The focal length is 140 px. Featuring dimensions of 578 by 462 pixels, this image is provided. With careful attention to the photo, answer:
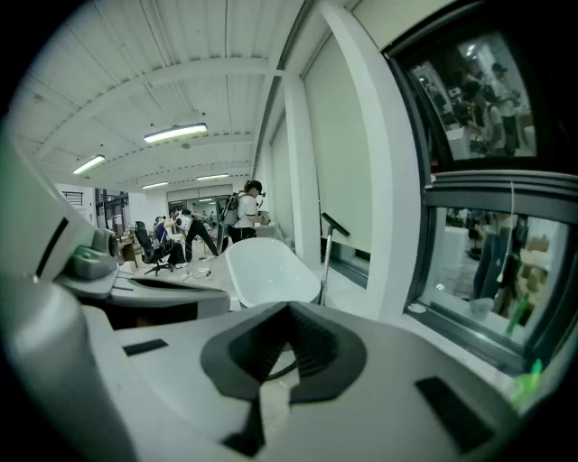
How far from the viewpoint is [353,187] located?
82.8 cm

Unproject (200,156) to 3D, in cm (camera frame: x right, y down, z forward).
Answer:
(-268.2, -226.9, 331.8)

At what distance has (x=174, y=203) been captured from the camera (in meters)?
4.18

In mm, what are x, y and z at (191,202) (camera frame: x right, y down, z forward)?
(-3691, -1112, 4367)

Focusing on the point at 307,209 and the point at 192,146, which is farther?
the point at 192,146

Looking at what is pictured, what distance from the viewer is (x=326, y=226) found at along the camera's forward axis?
1.26 metres

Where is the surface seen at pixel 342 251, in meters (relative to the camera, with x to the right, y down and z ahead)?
(0.575, 0.208, 1.411)

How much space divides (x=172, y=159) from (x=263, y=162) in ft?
9.57

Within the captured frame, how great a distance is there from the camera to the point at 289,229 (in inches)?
89.92

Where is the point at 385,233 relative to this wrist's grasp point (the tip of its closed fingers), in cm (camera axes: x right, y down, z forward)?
(34.5, -4.9, 31.7)

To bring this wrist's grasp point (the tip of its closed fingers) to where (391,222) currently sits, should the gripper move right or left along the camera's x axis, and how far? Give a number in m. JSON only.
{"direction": "right", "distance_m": 0.350}

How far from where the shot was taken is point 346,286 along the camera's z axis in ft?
3.12

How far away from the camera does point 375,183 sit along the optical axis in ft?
1.43

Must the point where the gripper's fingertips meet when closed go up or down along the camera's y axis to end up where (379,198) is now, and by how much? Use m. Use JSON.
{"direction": "up", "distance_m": 0.176}

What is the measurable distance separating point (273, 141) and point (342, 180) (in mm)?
2409

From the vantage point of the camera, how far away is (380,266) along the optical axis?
452 mm

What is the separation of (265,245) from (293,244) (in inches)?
20.80

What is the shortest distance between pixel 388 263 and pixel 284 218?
211.6cm

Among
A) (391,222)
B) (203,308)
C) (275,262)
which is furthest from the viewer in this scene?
(275,262)

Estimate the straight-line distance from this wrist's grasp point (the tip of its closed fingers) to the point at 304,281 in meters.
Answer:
1.08

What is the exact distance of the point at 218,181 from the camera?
4.52 m

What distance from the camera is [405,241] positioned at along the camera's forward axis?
16.65 inches

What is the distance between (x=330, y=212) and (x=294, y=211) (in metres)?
0.38

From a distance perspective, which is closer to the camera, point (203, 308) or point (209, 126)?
point (203, 308)

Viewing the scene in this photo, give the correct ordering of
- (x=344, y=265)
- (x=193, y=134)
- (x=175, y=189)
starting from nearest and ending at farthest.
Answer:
(x=344, y=265) < (x=193, y=134) < (x=175, y=189)

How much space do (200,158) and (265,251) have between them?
3939mm

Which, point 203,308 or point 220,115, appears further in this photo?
point 220,115
